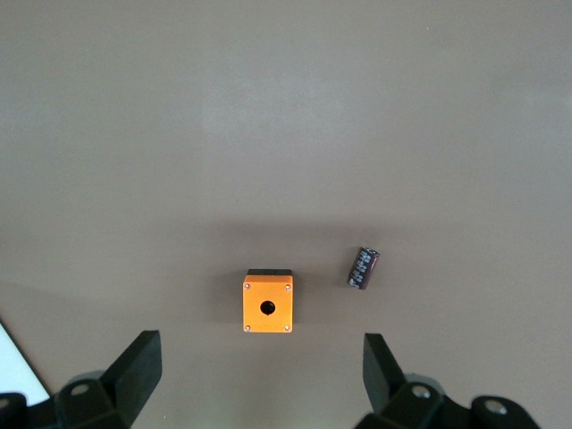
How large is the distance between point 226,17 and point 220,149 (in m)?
0.188

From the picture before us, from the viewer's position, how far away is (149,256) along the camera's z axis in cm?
55.4

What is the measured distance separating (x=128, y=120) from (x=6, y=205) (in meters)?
0.241

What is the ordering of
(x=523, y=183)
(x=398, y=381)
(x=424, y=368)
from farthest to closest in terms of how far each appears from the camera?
(x=424, y=368) → (x=523, y=183) → (x=398, y=381)

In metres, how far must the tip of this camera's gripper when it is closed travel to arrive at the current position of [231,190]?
0.393

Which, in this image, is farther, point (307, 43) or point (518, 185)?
point (518, 185)

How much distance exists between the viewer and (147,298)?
56.6cm

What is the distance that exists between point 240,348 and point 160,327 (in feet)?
0.455

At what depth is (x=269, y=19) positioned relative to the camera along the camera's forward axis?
1.622 feet

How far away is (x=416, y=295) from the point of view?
1.850ft

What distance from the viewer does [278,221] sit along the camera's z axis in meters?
0.544

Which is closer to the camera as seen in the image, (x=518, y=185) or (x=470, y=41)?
(x=470, y=41)

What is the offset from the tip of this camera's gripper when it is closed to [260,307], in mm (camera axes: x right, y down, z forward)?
(-30, 74, 343)

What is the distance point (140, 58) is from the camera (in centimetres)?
50.4

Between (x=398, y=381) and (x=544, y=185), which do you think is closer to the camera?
(x=398, y=381)

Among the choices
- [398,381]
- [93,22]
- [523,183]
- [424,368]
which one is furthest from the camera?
[424,368]

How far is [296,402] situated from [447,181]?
1.470 feet

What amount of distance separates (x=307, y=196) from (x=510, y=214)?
322 mm

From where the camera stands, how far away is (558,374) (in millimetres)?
587

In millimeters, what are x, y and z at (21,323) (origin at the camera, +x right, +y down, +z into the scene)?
(-447, 181, 574)

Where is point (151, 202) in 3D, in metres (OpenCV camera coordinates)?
(-0.214, -0.021, 0.540)

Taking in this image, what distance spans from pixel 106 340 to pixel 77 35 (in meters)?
0.479

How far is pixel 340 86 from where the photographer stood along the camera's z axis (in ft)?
1.671

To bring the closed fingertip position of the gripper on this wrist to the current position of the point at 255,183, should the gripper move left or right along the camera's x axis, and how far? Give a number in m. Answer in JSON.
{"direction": "left", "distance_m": 0.040}

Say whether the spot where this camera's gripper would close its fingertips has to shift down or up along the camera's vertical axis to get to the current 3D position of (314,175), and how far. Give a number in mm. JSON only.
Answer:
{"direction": "up", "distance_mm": 122}

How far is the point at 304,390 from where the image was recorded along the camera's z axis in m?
0.594

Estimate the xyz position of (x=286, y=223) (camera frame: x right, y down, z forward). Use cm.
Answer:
(-0.3, 1.3, 54.5)
